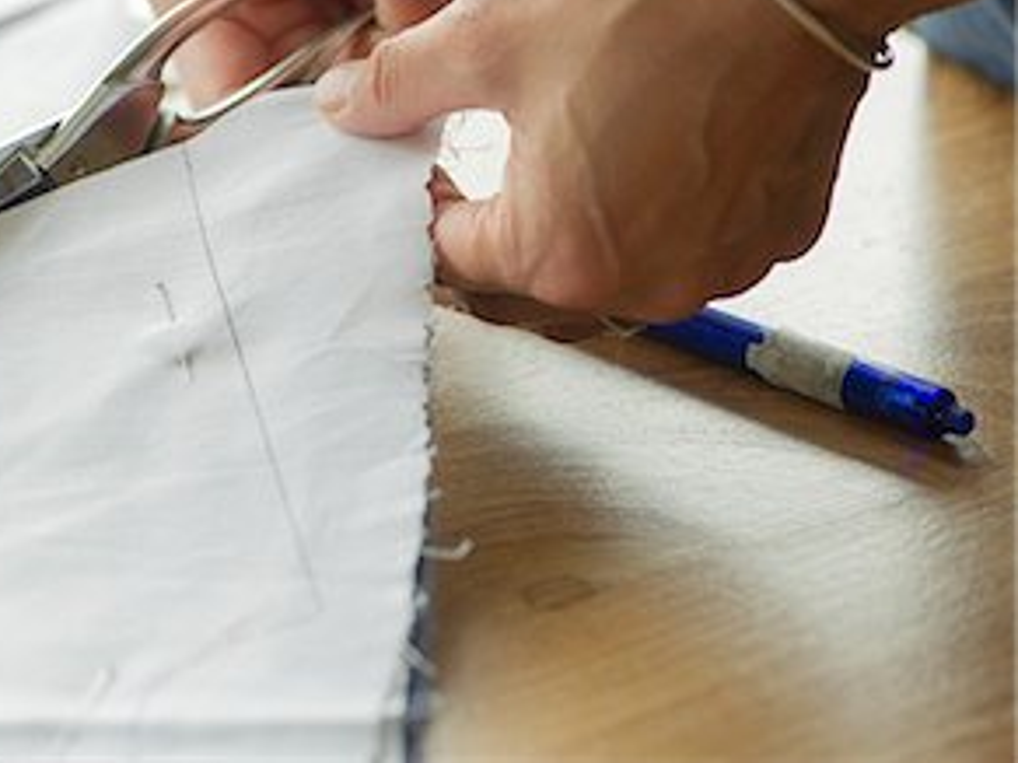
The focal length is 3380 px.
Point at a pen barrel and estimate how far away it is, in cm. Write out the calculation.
Pixel: (820, 372)
Edge pixels: (648, 327), (970, 425)
Size in pixels = √((970 - 648)² + (425 - 327)²) = 337 px
Actual size ≈ 8.2 cm
Distance from the camera = focal length · actual size / size in pixels = 3380 · 8.2 / 337 = 82.2 cm
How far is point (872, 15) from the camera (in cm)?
75.8
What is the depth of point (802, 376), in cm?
82.7
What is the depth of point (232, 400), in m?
0.77
